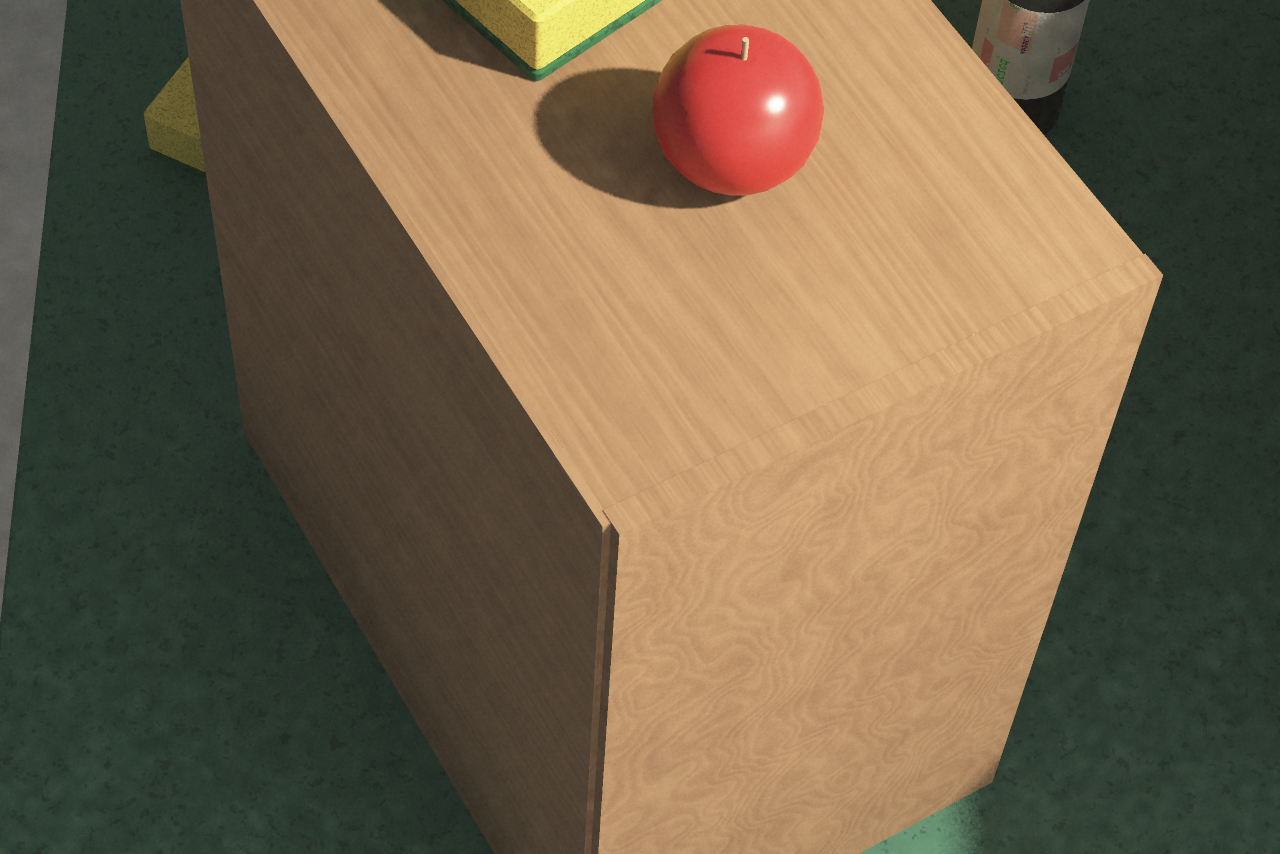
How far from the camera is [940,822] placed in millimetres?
1384

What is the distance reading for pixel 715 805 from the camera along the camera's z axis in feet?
3.985

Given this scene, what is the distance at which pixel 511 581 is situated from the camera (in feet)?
3.638

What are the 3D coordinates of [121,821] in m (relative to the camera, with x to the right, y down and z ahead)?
(-0.261, 0.198, 1.366)

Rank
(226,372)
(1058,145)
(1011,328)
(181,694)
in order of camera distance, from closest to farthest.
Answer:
1. (1011,328)
2. (181,694)
3. (226,372)
4. (1058,145)

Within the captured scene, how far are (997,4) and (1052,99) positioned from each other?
0.085 meters

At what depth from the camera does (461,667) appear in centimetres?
125.7

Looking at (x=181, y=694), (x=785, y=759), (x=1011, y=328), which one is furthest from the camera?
(x=181, y=694)

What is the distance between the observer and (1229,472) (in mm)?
1509

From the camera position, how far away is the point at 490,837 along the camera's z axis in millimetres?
1357

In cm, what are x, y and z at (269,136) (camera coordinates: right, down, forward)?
(-15.9, -12.4, 116.3)

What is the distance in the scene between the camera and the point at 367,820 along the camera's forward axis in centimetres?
137.2

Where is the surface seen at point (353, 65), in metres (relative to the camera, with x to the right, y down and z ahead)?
(-0.113, -0.143, 1.076)

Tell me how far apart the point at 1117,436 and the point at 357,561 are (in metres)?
0.441

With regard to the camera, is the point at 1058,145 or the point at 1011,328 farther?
the point at 1058,145

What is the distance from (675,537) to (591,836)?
0.242 meters

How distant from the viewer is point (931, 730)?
1.289 m

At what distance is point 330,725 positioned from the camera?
4.596 ft

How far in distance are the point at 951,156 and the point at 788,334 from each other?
110 mm

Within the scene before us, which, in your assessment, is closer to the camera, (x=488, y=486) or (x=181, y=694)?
(x=488, y=486)

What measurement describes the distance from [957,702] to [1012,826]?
0.136 meters

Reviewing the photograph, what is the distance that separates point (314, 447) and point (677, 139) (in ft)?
1.293
